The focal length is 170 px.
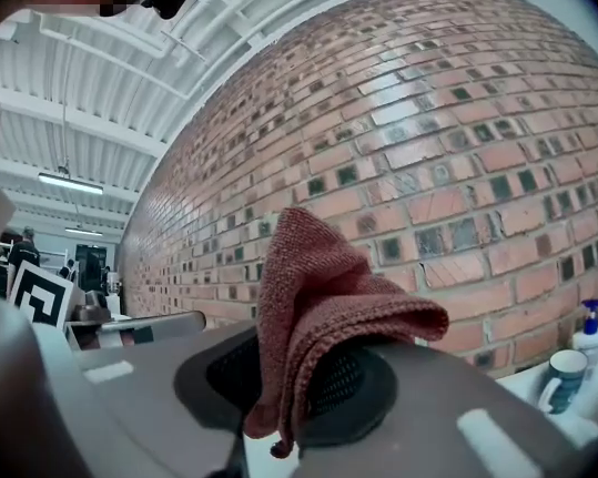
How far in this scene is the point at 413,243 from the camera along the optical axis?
0.913 feet

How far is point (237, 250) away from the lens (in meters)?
0.519

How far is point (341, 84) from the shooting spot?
386 mm

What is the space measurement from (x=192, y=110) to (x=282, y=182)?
1.491 metres

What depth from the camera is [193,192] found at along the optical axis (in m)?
0.764

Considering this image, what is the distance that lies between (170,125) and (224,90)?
1045mm

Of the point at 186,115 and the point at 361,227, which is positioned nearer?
the point at 361,227

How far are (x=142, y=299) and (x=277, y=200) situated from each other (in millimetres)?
1899

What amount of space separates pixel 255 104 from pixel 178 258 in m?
0.851

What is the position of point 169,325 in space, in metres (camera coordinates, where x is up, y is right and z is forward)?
(-0.083, -0.122, 0.124)

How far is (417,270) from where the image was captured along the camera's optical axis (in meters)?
0.270

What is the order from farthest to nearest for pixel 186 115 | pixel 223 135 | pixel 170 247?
1. pixel 186 115
2. pixel 170 247
3. pixel 223 135

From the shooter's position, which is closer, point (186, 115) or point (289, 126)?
point (289, 126)

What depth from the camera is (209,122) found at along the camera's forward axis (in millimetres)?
822

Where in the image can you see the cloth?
(312, 312)

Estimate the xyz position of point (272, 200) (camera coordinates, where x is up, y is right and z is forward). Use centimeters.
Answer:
(11.1, -7.6, 46.6)

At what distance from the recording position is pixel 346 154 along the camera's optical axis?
363 mm

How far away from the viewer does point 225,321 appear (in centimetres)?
51.8
